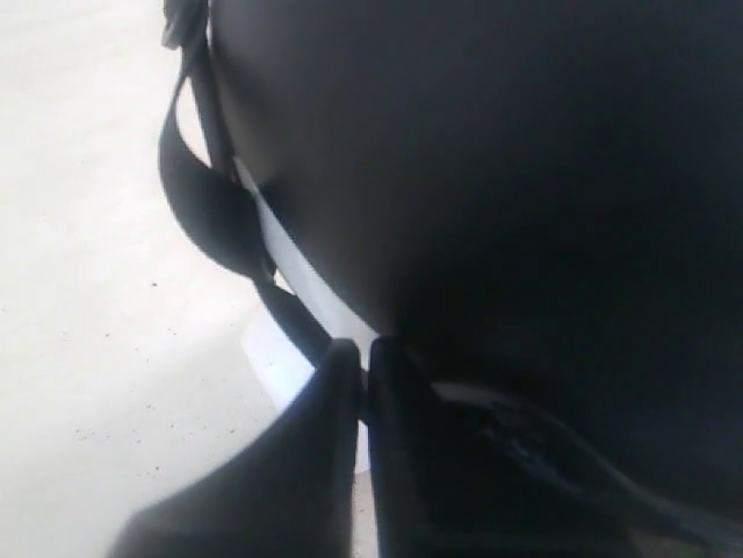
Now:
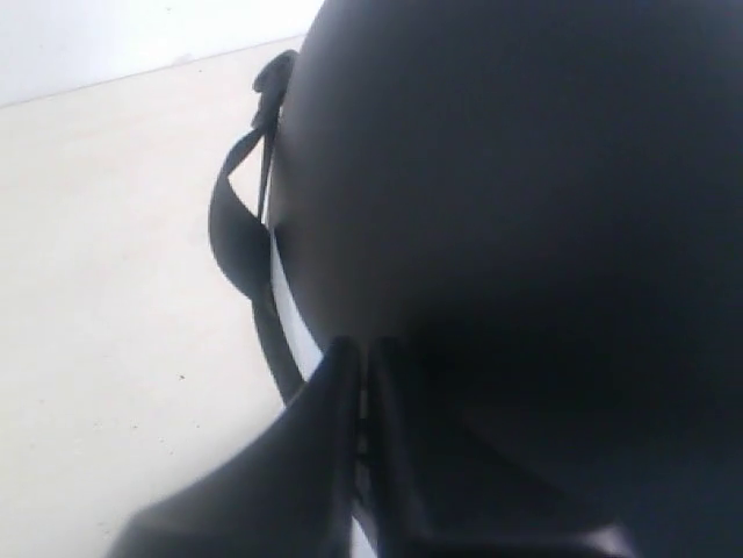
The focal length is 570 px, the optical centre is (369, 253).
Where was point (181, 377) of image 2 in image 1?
[153, 284]
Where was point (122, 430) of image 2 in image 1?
[95, 340]
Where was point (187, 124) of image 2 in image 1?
[143, 16]
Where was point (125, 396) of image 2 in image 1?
[96, 306]
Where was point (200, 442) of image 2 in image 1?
[178, 349]
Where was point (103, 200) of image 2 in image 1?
[56, 100]
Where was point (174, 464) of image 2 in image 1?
[152, 371]
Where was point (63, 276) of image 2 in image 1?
[18, 182]
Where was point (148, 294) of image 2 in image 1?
[112, 201]
